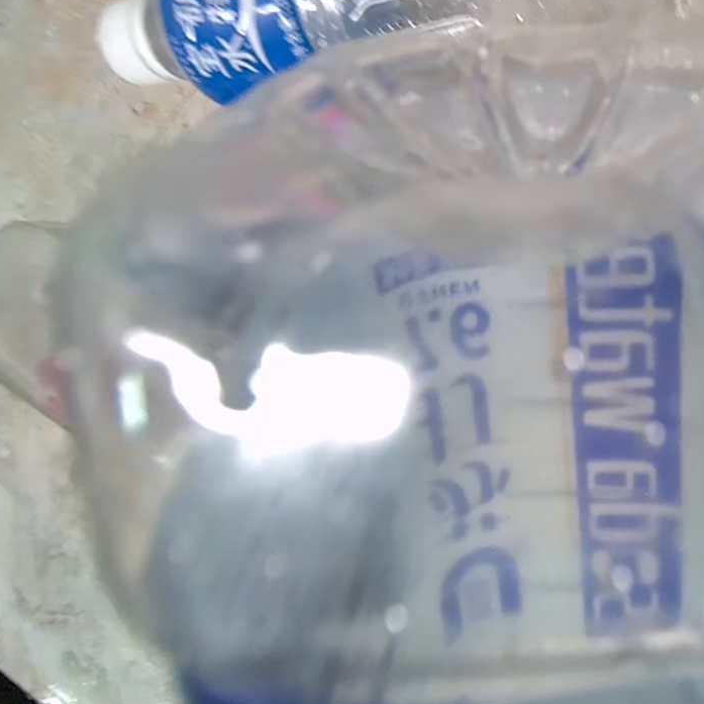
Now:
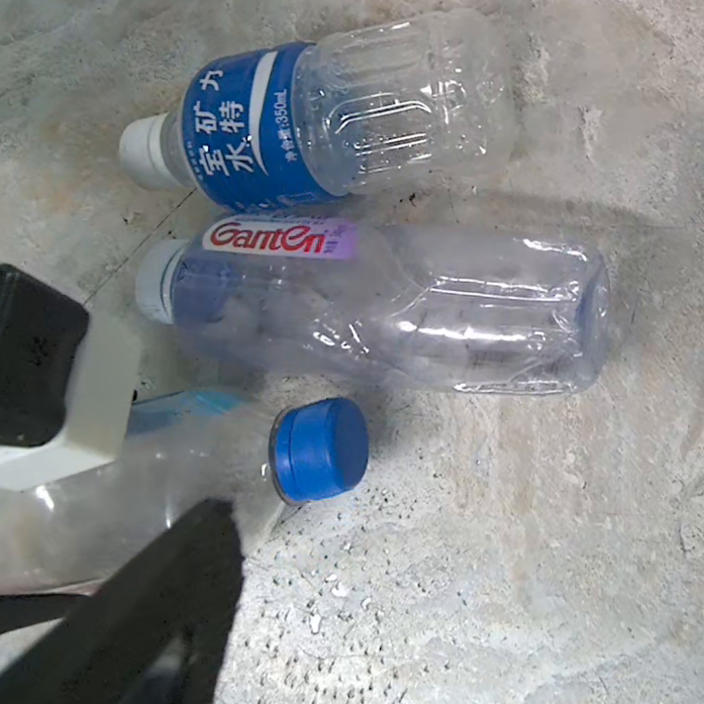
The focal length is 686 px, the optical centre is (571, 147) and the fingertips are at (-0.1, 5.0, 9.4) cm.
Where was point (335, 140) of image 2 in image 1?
[354, 29]
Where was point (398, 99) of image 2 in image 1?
out of view
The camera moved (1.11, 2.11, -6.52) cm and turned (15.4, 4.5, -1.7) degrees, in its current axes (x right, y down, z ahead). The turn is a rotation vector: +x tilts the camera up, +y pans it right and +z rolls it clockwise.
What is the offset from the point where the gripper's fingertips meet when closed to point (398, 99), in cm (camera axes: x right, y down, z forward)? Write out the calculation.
Match in image 1: out of view, so can't triangulate
Estimated depth: about 25.5 cm
Right of the camera = (x - centre x) * depth / focal length = (398 - 571) * 25.5 / 686 = -6.4 cm
Down from the camera = (y - centre y) * depth / focal length = (99 - 147) * 25.5 / 686 = -1.8 cm
Offset = (right, down, depth) - fingertips = (-6.4, -1.8, 25.5) - (-0.1, 5.0, 9.4) = (-6.3, -6.8, 16.1) cm
Between the fingers? no
